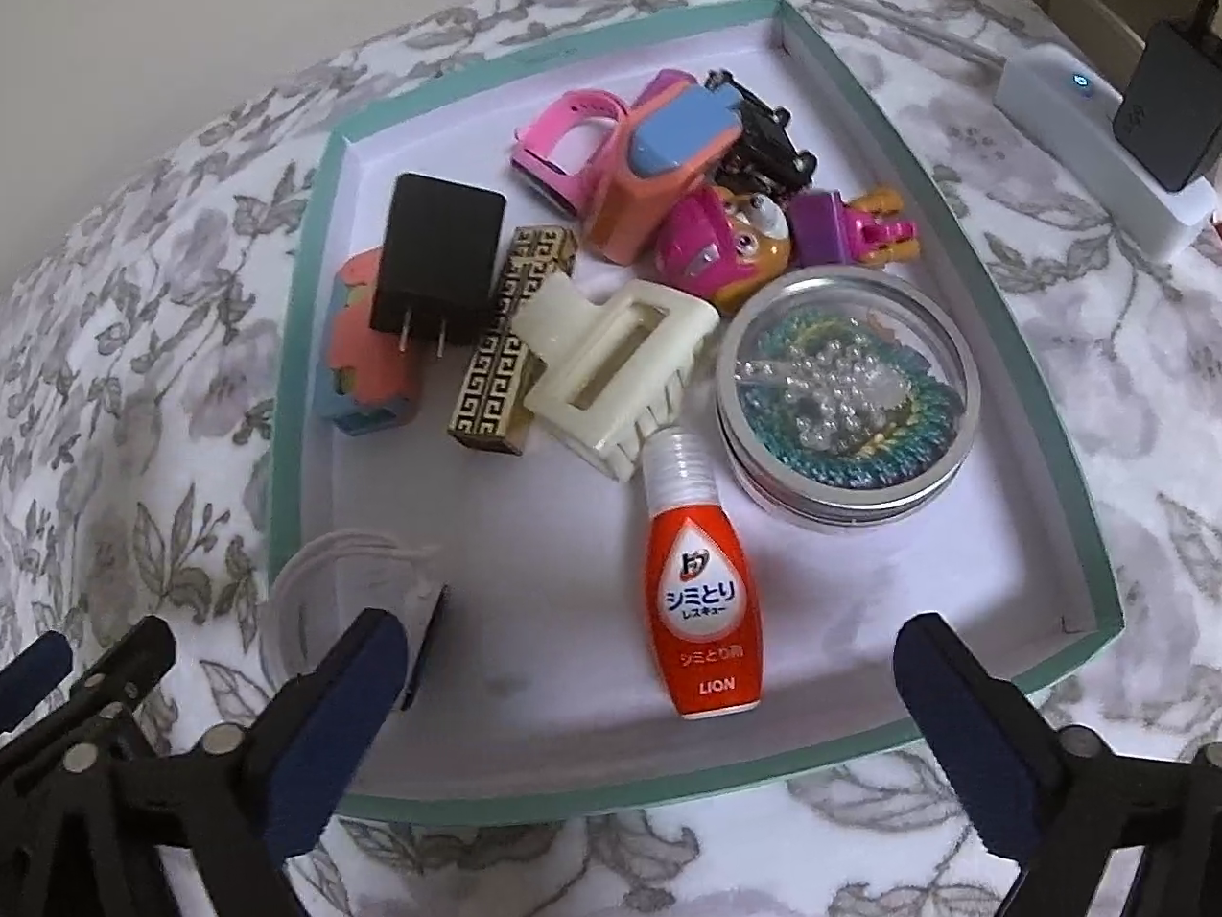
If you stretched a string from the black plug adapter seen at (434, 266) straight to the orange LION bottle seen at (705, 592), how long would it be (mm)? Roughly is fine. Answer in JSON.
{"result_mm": 126}
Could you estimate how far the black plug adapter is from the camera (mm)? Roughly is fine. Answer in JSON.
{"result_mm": 172}
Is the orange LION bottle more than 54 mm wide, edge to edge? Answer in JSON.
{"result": false}
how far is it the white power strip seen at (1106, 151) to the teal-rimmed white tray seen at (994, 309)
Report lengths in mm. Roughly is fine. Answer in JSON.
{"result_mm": 122}
